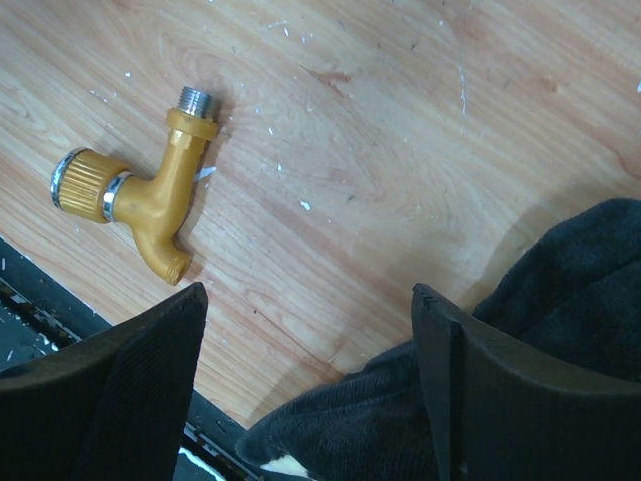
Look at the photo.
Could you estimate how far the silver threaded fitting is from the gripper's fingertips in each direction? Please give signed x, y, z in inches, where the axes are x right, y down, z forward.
(-2.5, -3.6, 3.1)
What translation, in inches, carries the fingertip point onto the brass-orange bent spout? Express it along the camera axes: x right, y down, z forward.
(-4.6, -1.7, 3.2)
